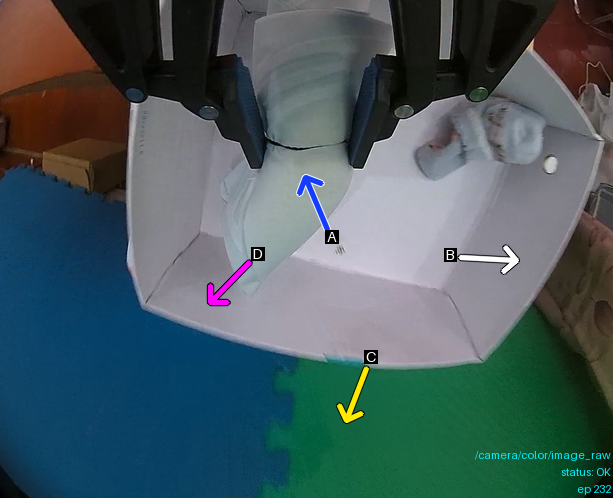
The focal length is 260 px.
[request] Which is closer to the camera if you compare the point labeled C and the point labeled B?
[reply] The point labeled B
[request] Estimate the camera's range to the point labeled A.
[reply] 3.9 inches
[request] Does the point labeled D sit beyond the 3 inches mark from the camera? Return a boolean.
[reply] True
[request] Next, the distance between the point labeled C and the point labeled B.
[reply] 9.0 inches
